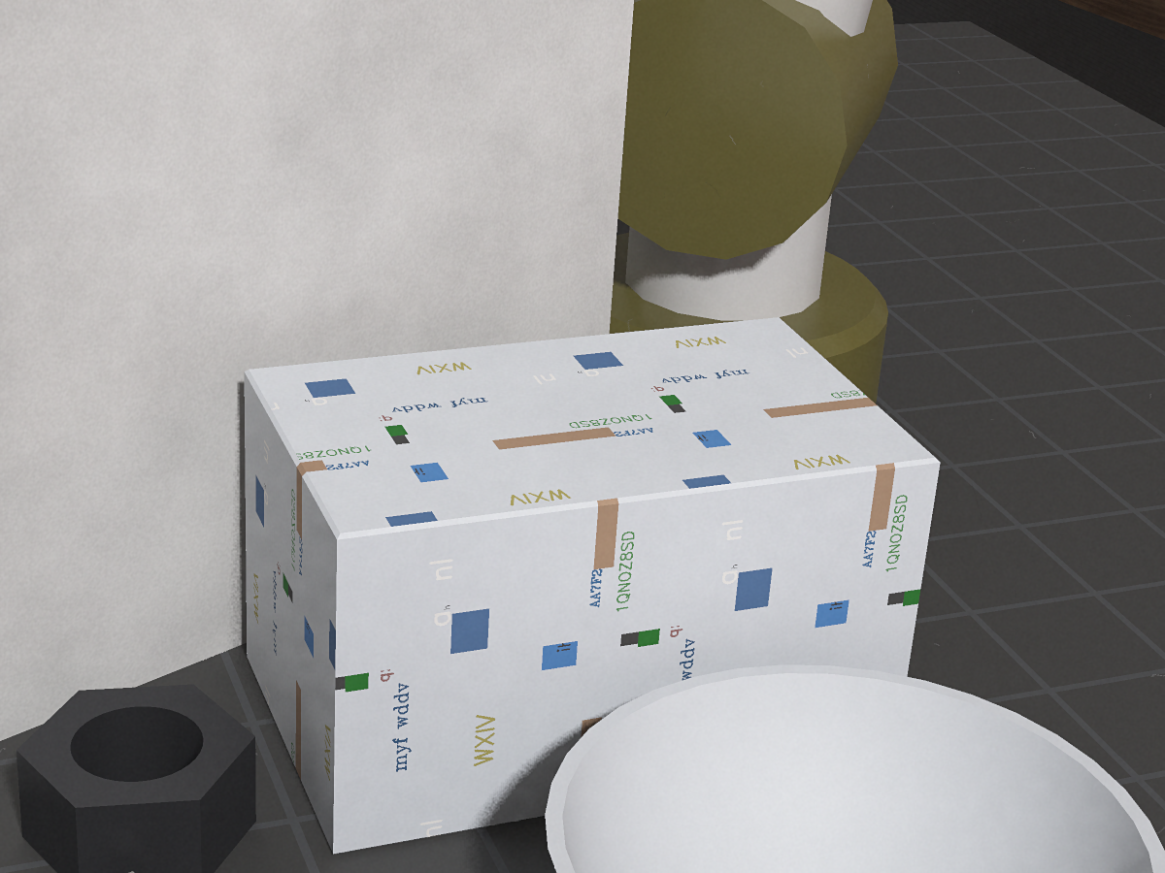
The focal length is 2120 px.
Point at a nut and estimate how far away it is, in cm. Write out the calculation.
Position in the image: (143, 813)
Edge pixels: (18, 778), (254, 778)
Apparent span = 254 − 18 = 236 px
True span ≈ 4.4 cm
Distance = focal length × true span / apparent span = 2120 × 4.4 / 236 = 39.5 cm
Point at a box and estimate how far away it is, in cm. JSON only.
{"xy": [555, 552], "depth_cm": 39.5}
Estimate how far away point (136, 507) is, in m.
0.437
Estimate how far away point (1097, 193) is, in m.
0.784
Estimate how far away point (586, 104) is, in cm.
48.7
